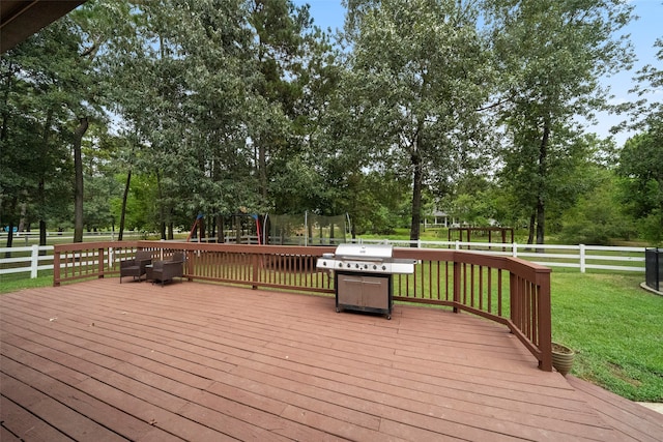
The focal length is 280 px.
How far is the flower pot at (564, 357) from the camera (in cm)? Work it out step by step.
Opposite edges: (563, 344), (563, 376)
Physical span: about 26.3 cm
Apparent span = 376 - 344 = 32 px
Depth = focal length * physical span / apparent span = 280 * 26.3 / 32 = 230.1 cm
